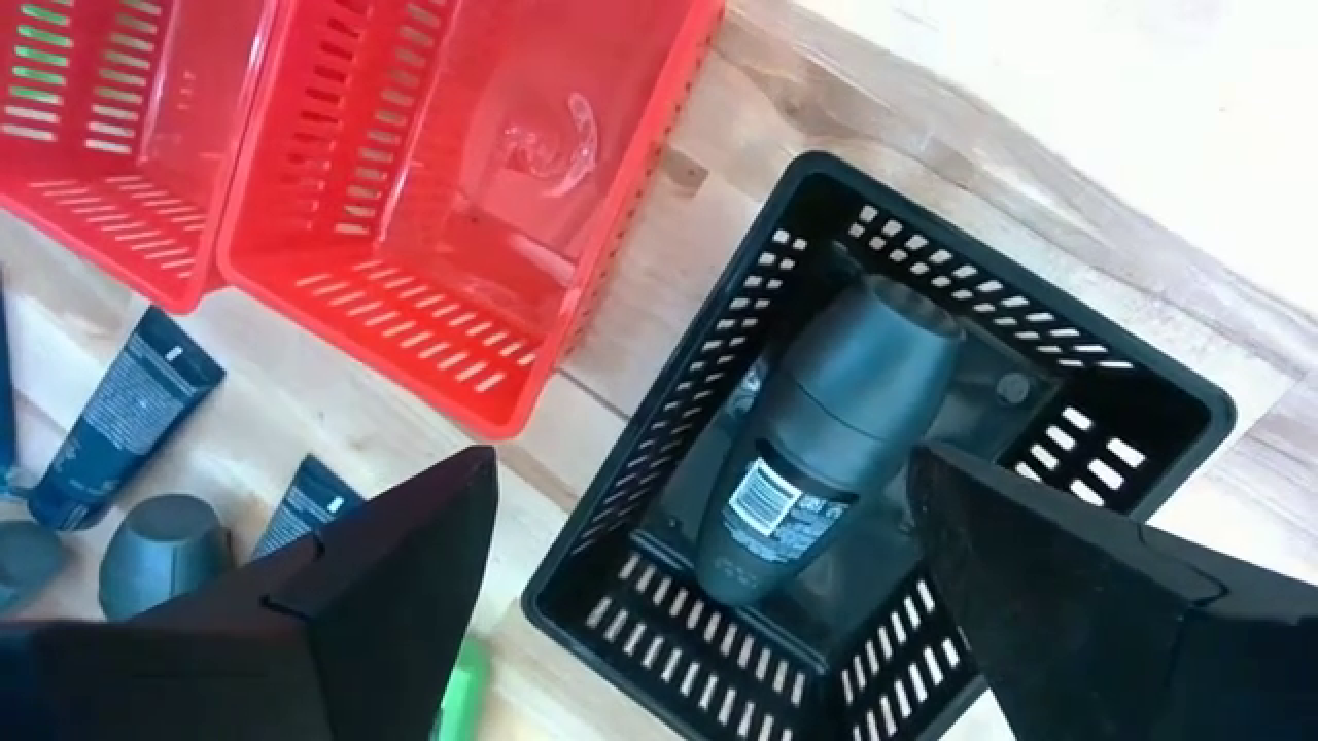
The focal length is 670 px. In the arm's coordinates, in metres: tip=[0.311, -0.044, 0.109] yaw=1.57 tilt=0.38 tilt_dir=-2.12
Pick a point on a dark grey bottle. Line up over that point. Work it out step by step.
Dark grey bottle: at (845, 412)
Where the gripper would land: (786, 391)
Error right in the image ≈ 0.015 m
Error up in the image ≈ -0.004 m
Image right, in the arm's axes = (cos(yaw), sin(yaw)) = (cos(1.57), sin(1.57)) = (0.001, 1.000)
Image up, in the arm's axes = (-sin(yaw), cos(yaw)) = (-1.000, 0.001)
Move = error right * image right + error up * image up = 0.015 * (0.001, 1.000) + (-0.004) * (-1.000, 0.001) = (0.004, 0.015) m
Target = tip + move = (0.311, -0.044) + (0.004, 0.015) = (0.315, -0.029) m
Length of the move = sqrt(0.004^2 + 0.015^2) = 0.016 m
Lined up already (within 0.02 m)? 0.016 < 0.02, so yes
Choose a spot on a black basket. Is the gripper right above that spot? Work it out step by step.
Black basket: at (721, 669)
Where the gripper would land: (786, 391)
Error right in the image ≈ -0.018 m
Error up in the image ≈ -0.093 m
Image right, in the arm's axes = (cos(yaw), sin(yaw)) = (cos(1.57), sin(1.57)) = (0.001, 1.000)
Image up, in the arm's axes = (-sin(yaw), cos(yaw)) = (-1.000, 0.001)
Move = error right * image right + error up * image up = -0.018 * (0.001, 1.000) + (-0.093) * (-1.000, 0.001) = (0.093, -0.018) m
Target = tip + move = (0.311, -0.044) + (0.093, -0.018) = (0.404, -0.062) m
Length of the move = sqrt(0.093^2 + (-0.018)^2) = 0.095 m
Lined up (within 0.02 m)? 0.095 >= 0.02, so no
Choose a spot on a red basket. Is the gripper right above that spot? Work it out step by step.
Red basket: at (464, 116)
Where the gripper would land: (786, 391)
Error right in the image ≈ -0.119 m
Error up in the image ≈ 0.084 m
Image right, in the arm's axes = (cos(yaw), sin(yaw)) = (cos(1.57), sin(1.57)) = (0.001, 1.000)
Image up, in the arm's axes = (-sin(yaw), cos(yaw)) = (-1.000, 0.001)
Move = error right * image right + error up * image up = -0.119 * (0.001, 1.000) + 0.084 * (-1.000, 0.001) = (-0.084, -0.119) m
Target = tip + move = (0.311, -0.044) + (-0.084, -0.119) = (0.227, -0.163) m
Length of the move = sqrt((-0.084)^2 + (-0.119)^2) = 0.146 m
Lined up (within 0.02 m)? 0.146 >= 0.02, so no
